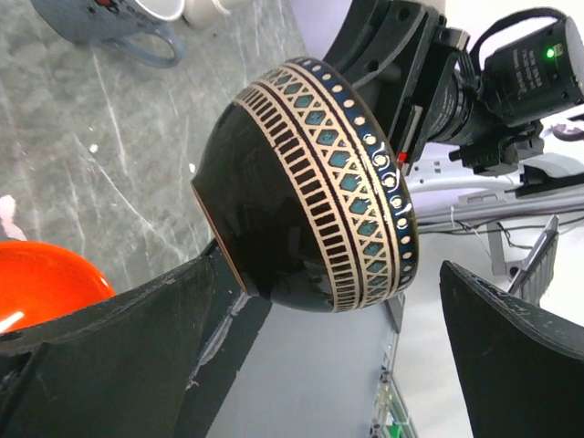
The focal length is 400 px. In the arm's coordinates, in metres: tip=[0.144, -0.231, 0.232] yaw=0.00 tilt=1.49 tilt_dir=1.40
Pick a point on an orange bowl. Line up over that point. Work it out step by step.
Orange bowl: at (26, 282)
Going straight down, the gripper lands at: (325, 267)
Gap right in the image ≈ -0.008 m
Gap up in the image ≈ 0.016 m (as if seen from straight overhead; perspective puts the point's pixel below the landing spot)
Image right, in the arm's axes = (cos(yaw), sin(yaw)) = (cos(0.00), sin(0.00)) = (1.000, 0.000)
Image up, in the arm's axes = (-sin(yaw), cos(yaw)) = (0.000, 1.000)
Move = gap right * image right + gap up * image up = -0.008 * (1.000, 0.000) + 0.016 * (0.000, 1.000) = (-0.008, 0.016) m
Goal = tip + move = (0.144, -0.231) + (-0.008, 0.016) = (0.136, -0.215) m
Length of the move = sqrt((-0.008)^2 + 0.016^2) = 0.018 m
Already lined up (within 0.02 m)? 0.018 < 0.02, so yes
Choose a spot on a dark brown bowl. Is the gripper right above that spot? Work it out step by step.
Dark brown bowl: at (297, 182)
Going straight down, the gripper lands at: (325, 267)
Gap right in the image ≈ -0.036 m
Gap up in the image ≈ 0.014 m
Image right, in the arm's axes = (cos(yaw), sin(yaw)) = (cos(0.00), sin(0.00)) = (1.000, 0.000)
Image up, in the arm's axes = (-sin(yaw), cos(yaw)) = (0.000, 1.000)
Move = gap right * image right + gap up * image up = -0.036 * (1.000, 0.000) + 0.014 * (0.000, 1.000) = (-0.036, 0.014) m
Goal = tip + move = (0.144, -0.231) + (-0.036, 0.014) = (0.108, -0.217) m
Length of the move = sqrt((-0.036)^2 + 0.014^2) = 0.039 m
Lined up (within 0.02 m)? 0.039 >= 0.02, so no
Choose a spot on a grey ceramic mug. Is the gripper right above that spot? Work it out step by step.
Grey ceramic mug: at (88, 20)
Going straight down, the gripper lands at: (325, 267)
Gap right in the image ≈ -0.041 m
Gap up in the image ≈ 0.198 m
Image right, in the arm's axes = (cos(yaw), sin(yaw)) = (cos(0.00), sin(0.00)) = (1.000, 0.000)
Image up, in the arm's axes = (-sin(yaw), cos(yaw)) = (0.000, 1.000)
Move = gap right * image right + gap up * image up = -0.041 * (1.000, 0.000) + 0.198 * (0.000, 1.000) = (-0.041, 0.198) m
Goal = tip + move = (0.144, -0.231) + (-0.041, 0.198) = (0.103, -0.033) m
Length of the move = sqrt((-0.041)^2 + 0.198^2) = 0.202 m
Lined up (within 0.02 m)? 0.202 >= 0.02, so no
